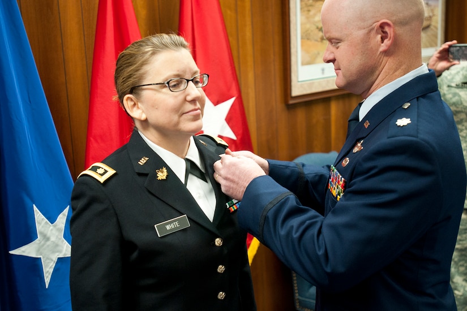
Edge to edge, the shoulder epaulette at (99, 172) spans 0.04 metres.
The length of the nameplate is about 0.07 metres.
